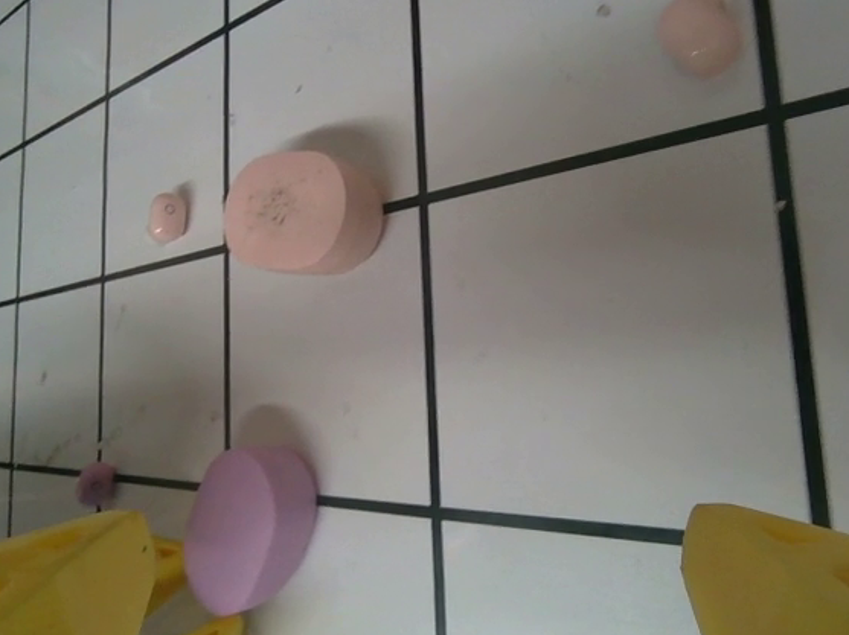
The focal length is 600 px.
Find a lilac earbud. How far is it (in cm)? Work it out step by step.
Pixel: (96, 481)
Endpoints: (79, 481), (116, 490)
Apparent size = √((116 - 79)² + (490 - 481)²) = 38 px
Physical size ≈ 1.7 cm
Distance = focal length · physical size / apparent size = 600 · 1.7 / 38 = 26.8 cm
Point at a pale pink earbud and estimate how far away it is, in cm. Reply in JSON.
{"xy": [703, 28], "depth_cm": 14.1}
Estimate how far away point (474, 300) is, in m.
0.18
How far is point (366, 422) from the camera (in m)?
0.20
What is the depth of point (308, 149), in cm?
23.0
